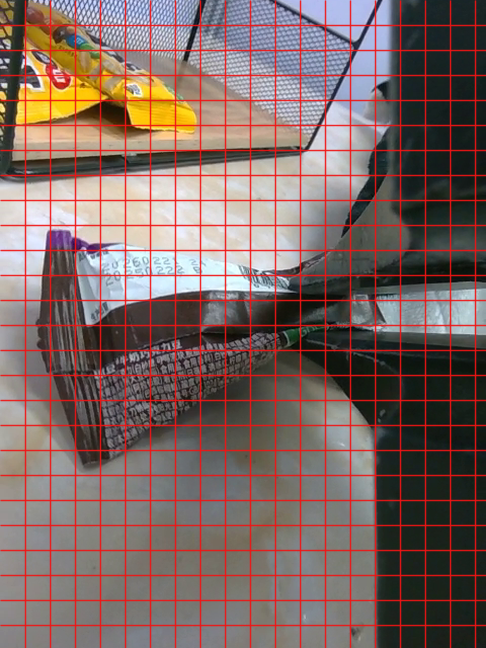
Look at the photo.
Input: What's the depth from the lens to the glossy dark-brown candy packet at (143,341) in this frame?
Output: 4.3 inches
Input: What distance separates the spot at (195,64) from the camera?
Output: 16.6 inches
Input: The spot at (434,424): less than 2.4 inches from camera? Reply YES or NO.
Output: YES
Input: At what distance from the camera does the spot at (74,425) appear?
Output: 4.1 inches
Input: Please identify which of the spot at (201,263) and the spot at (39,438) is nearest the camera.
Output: the spot at (39,438)
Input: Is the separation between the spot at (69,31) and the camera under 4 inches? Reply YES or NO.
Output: NO
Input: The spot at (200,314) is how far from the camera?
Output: 4.6 inches
